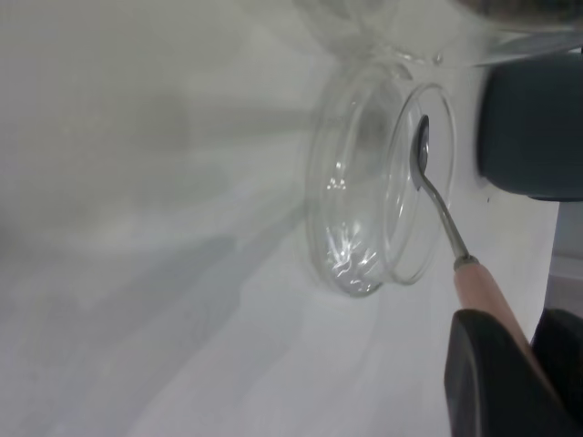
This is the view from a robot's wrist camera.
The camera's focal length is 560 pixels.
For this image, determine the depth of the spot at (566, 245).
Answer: 58.3 in
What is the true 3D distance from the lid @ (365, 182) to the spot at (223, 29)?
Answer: 4.0 in
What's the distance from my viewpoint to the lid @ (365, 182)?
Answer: 8.9 in
